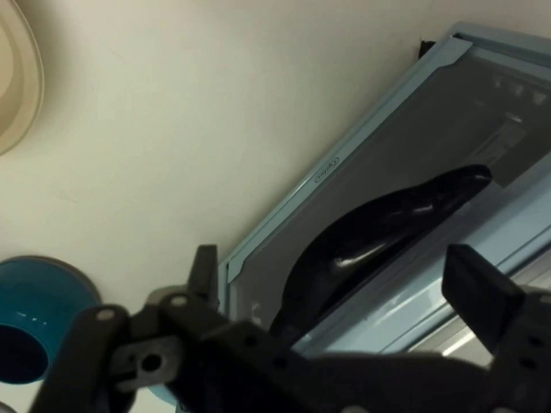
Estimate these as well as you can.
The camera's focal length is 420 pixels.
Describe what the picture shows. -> A black gripper is above a pale surface, near a dark purple eggplant lying on a light blue-framed glass panel, with a teal cup and part of a beige dish on the left.
Can you tell how far the point at 217,49 is from the camera? [centimetres] -> approx. 32.7 cm
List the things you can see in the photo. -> eggplant, blue-framed glass panel, teal cup, beige dish, black gripper
Quick one: depth of the point seen at 411,143? [centimetres] -> approx. 37.0 cm
From this vantage point, how far off is the point at 489,41? [centimetres] -> approx. 26.3 cm
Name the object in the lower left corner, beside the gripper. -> a teal cup
What's the depth of the point at 9,320 in this frame? [centimetres] -> approx. 35.7 cm
